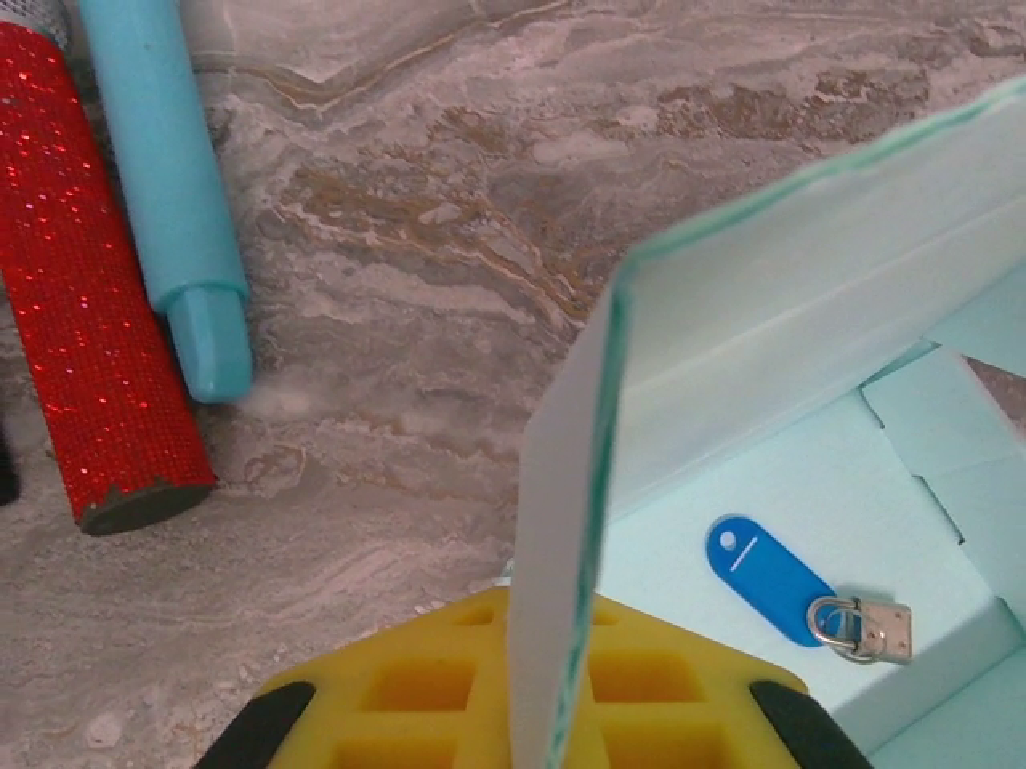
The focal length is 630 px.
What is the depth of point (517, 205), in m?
0.251
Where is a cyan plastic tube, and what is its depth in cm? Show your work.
Location: (162, 175)
Opposite edges: (127, 208), (223, 184)
Size in the image = √((223 − 127)² + (208 − 184)²) = 99 px
True size ≈ 3.3 cm
Depth = focal length × true size ÷ size in the image = 630 × 3.3 ÷ 99 = 21.0 cm
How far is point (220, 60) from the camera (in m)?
0.269
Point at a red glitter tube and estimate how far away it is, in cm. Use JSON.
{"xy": [87, 319], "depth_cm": 19.7}
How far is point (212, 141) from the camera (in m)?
0.257
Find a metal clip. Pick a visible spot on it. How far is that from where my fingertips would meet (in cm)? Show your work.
Where the fingertips would meet: pixel (529, 622), depth ≈ 9.3 cm
Metal clip: pixel (885, 633), depth ≈ 20.6 cm
Ahead = object depth − fingertip depth = 20.6 − 9.3 = 11.3 cm
Right of the fingertips ≈ 11.9 cm
Down from the fingertips ≈ 4.7 cm
Total distance = √(ahead² + right² + down²) = √(11.3² + 11.9² + 4.7²) = 17.1 cm
